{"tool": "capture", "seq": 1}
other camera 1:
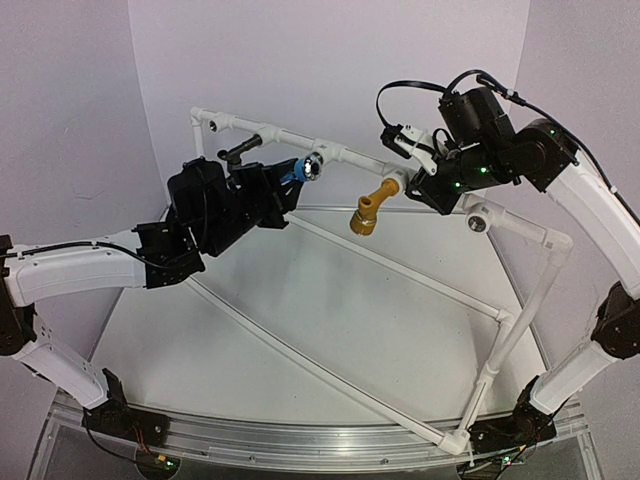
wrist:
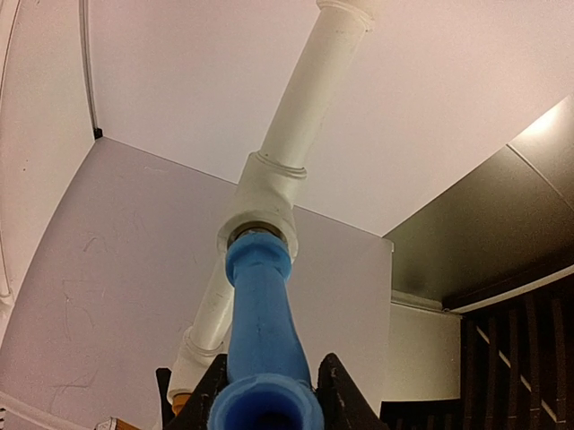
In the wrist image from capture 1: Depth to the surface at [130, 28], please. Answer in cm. ~47.1cm.
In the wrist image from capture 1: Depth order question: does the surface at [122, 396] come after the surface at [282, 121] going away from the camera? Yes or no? Yes.
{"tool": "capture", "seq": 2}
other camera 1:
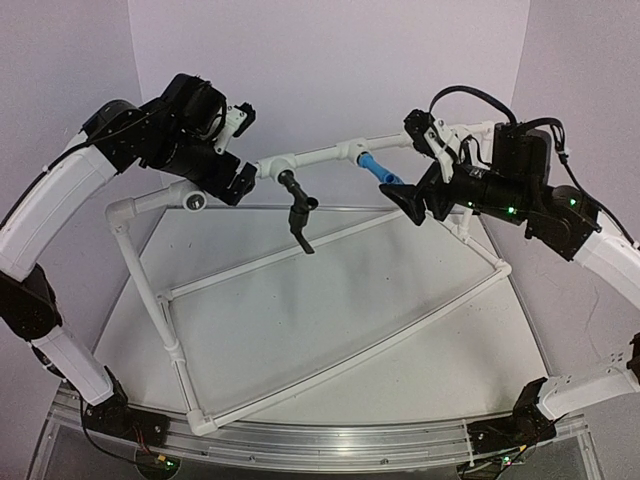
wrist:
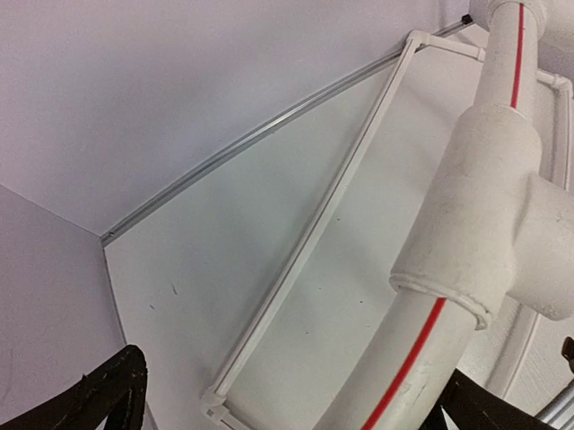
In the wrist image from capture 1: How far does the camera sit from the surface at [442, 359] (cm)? ~148.0cm.
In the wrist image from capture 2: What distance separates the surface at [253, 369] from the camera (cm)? ~44.5cm.
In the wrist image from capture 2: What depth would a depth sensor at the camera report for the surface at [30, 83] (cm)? ~33.9cm.
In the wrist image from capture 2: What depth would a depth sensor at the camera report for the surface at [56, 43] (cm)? ~32.0cm.
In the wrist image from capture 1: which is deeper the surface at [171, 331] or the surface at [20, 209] The surface at [171, 331].
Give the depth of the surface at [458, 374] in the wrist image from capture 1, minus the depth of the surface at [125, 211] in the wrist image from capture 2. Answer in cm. 82.4cm.
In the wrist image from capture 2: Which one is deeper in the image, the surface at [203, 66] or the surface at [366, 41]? The surface at [366, 41].
